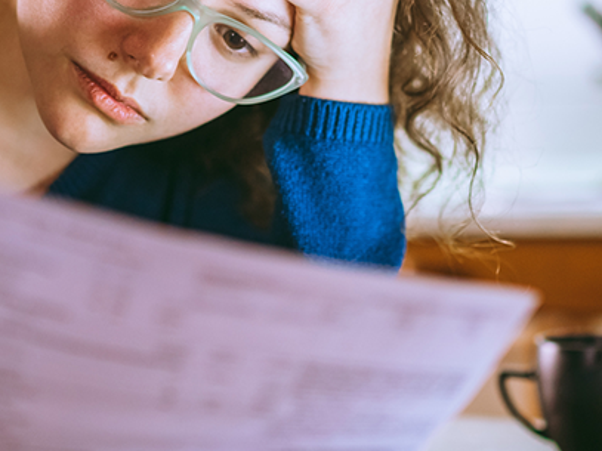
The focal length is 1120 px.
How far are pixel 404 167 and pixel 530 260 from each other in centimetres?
96

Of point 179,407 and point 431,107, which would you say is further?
point 431,107

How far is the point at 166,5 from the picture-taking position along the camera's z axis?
29.7 inches

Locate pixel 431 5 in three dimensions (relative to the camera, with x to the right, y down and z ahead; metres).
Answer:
(0.11, -0.19, 0.96)

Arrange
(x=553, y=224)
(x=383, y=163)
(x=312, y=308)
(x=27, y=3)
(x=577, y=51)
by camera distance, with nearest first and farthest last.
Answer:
1. (x=312, y=308)
2. (x=27, y=3)
3. (x=383, y=163)
4. (x=553, y=224)
5. (x=577, y=51)

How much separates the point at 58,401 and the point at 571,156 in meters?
2.41

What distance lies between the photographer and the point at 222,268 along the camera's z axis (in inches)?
14.1

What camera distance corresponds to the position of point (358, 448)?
16.9 inches

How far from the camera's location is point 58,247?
1.17 ft

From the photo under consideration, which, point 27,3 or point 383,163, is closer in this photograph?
point 27,3

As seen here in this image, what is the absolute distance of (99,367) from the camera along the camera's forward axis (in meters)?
0.38

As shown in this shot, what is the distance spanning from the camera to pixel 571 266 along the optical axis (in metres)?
2.09

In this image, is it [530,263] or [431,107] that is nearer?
[431,107]

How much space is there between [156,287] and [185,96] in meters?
0.47

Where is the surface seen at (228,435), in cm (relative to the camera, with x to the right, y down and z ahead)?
(-3, 8, 40)

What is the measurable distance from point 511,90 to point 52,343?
166cm

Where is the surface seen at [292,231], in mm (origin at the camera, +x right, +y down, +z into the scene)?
(-8, 5, 1004)

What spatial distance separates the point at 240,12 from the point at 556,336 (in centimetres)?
37

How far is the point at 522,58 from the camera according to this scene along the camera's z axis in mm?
2435

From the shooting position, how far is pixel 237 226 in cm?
113

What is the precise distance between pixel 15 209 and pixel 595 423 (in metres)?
0.60

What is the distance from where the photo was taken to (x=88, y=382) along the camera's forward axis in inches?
14.9

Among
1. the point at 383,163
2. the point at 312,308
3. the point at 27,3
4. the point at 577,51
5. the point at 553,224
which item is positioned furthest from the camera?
the point at 577,51
